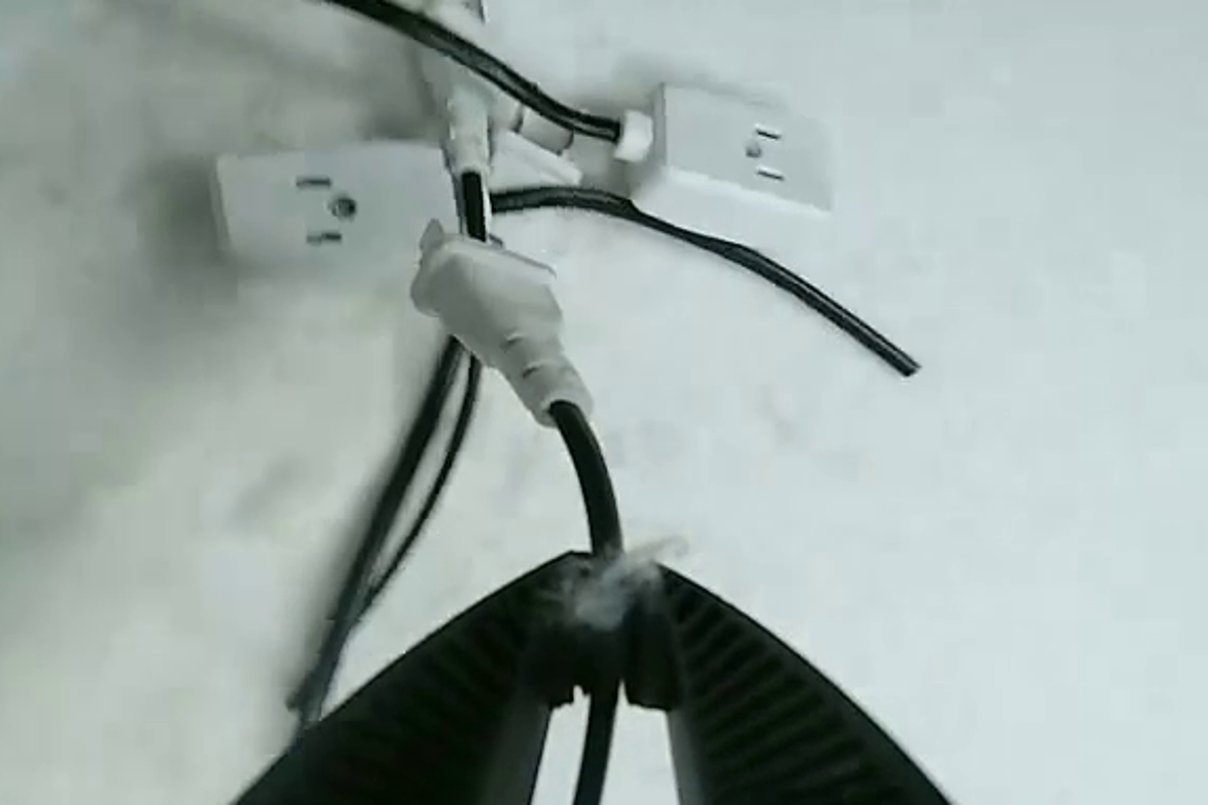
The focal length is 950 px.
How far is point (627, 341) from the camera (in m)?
0.25
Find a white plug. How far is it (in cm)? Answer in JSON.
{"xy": [736, 167], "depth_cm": 24.9}
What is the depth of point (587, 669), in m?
0.12
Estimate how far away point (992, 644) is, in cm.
28.3
